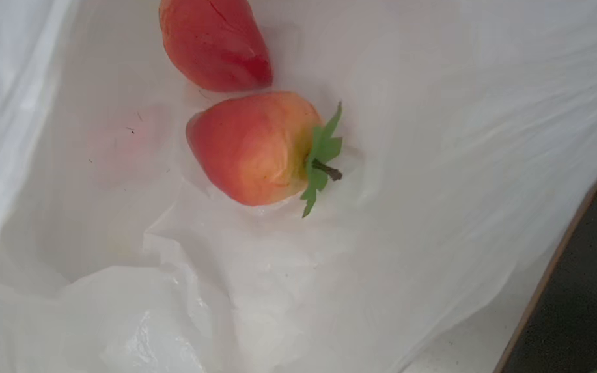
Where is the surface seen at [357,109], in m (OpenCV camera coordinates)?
(0.025, -0.033, 0.238)

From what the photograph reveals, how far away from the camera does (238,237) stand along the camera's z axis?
9.18 inches

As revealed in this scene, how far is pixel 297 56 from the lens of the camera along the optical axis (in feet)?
0.854

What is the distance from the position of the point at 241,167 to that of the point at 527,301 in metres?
0.123

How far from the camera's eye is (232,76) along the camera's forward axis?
0.242 m

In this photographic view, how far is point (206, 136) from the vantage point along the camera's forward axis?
0.716ft

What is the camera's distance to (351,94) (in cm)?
24.1

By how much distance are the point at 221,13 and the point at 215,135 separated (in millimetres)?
59

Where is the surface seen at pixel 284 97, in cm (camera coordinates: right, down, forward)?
(-0.9, -3.8, 22.3)

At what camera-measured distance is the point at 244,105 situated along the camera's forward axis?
0.715 ft

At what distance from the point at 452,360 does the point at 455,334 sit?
0.034 feet

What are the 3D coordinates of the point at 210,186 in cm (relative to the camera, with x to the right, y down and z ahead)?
(-5.0, 0.0, 24.8)

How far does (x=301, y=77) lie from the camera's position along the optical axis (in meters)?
0.256

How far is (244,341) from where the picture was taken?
0.710 feet

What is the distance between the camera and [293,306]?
8.46 inches
